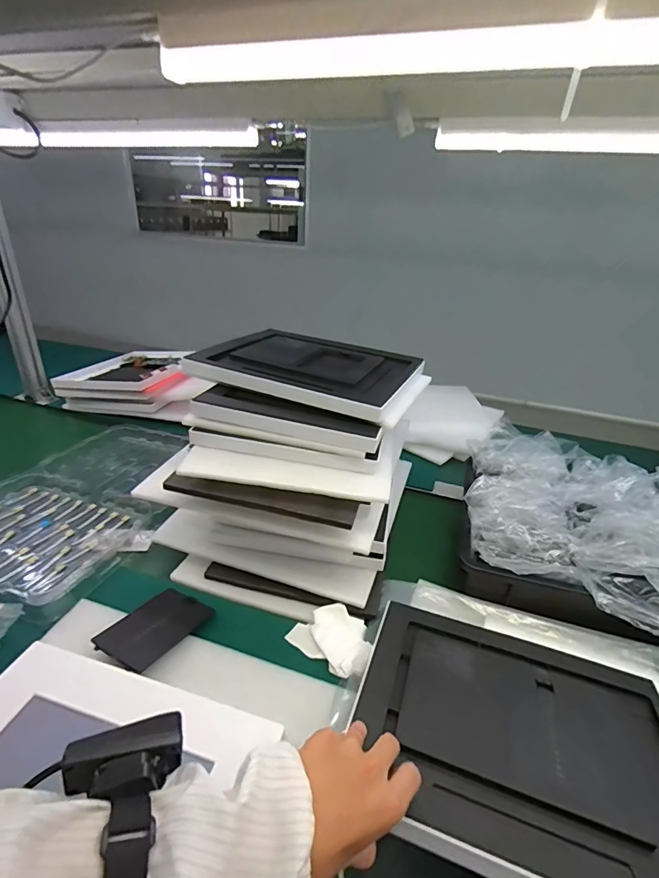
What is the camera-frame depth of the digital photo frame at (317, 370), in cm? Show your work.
Edge pixels: (185, 355), (397, 399)
Actual size across the line of sight ≈ 32.9 cm
Size in the image = √((397 − 185)² + (399 − 355)²) = 217 px
Focal length ≈ 440 px
Depth = focal length × actual size / size in the image = 440 × 32.9 / 217 = 66.7 cm
